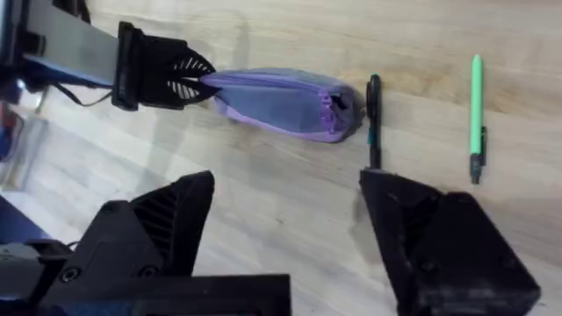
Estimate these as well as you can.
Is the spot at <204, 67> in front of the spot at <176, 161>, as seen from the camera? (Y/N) Y
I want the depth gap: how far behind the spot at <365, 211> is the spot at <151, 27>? The spot at <151, 27> is farther by 24.2 centimetres.
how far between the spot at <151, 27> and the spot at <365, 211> Around 54.5 centimetres, point to point.
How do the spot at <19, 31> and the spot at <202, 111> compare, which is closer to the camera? The spot at <19, 31> sits closer.
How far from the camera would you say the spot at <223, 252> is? Roughly 48.7 centimetres from the viewpoint.
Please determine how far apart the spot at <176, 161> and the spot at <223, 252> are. They're about 18.0 centimetres apart.
